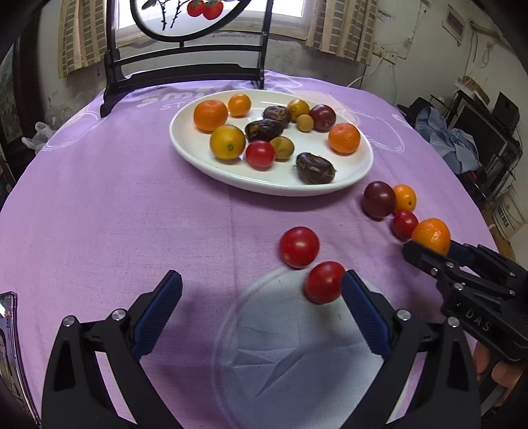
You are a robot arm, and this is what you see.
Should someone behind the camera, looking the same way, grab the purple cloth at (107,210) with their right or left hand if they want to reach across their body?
right

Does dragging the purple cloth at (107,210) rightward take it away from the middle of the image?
no

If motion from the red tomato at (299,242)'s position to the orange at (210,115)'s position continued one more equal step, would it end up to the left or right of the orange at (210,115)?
left

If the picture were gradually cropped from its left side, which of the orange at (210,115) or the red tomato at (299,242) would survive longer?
the red tomato

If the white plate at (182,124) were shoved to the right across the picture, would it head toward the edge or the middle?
the middle

